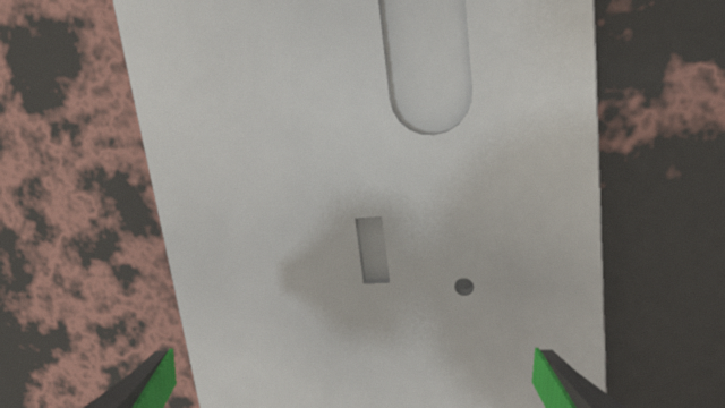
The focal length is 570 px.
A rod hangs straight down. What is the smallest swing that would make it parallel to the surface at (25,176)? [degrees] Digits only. 90
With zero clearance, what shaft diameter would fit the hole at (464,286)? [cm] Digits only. 0.5
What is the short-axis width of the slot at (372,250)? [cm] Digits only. 0.8
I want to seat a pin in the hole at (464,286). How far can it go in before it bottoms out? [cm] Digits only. 0.5
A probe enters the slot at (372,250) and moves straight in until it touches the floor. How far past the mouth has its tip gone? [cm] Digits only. 0.3
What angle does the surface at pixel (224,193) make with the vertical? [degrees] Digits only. 90
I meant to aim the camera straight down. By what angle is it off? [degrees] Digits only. 19
